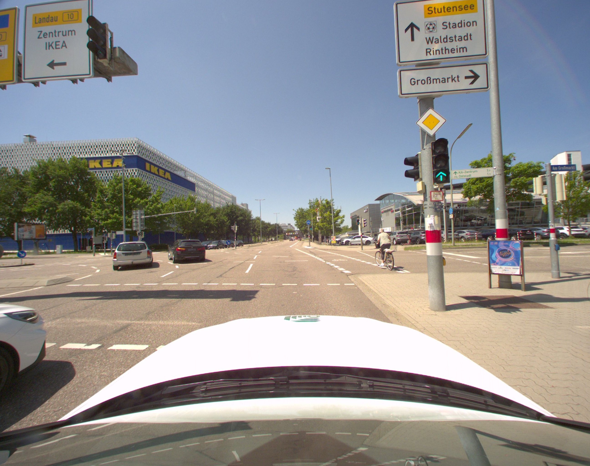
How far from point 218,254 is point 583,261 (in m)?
22.6

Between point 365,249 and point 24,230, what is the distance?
177ft

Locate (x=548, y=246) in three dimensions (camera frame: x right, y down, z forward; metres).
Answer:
(19.18, 1.11, 17.00)

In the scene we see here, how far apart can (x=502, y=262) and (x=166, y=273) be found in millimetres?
14989

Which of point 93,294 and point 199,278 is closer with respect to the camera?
point 93,294

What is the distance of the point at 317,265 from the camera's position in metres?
10.8

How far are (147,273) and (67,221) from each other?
1876 inches

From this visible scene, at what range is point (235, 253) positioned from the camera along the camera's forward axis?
69.9ft

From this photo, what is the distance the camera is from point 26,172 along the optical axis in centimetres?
4734

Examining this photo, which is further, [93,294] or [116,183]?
[116,183]

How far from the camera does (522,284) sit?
5513mm

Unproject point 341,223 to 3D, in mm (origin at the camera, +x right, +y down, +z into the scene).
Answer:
(5900, -1127, 30794)

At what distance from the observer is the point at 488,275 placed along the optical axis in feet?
23.9

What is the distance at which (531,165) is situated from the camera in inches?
656

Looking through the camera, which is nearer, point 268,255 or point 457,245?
point 268,255

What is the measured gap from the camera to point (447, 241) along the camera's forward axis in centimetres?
2388

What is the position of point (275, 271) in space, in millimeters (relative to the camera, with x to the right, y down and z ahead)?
(-1005, 1665, 9454)

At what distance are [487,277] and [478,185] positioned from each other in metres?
14.7

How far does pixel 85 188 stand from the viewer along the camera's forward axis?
4380cm

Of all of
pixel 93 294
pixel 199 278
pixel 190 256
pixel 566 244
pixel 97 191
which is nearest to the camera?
pixel 93 294

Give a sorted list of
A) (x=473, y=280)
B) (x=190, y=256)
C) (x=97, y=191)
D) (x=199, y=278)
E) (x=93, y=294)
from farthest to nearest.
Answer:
(x=97, y=191) > (x=190, y=256) > (x=199, y=278) > (x=473, y=280) > (x=93, y=294)

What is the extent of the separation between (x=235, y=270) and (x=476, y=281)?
871cm

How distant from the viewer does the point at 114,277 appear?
899 cm
